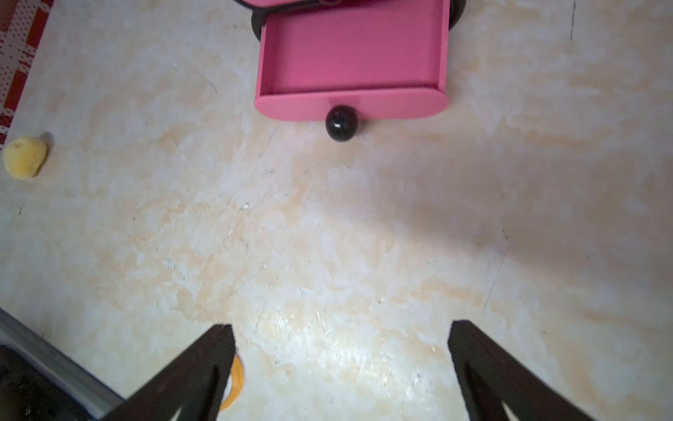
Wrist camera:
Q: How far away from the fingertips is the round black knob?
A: around 0.177 metres
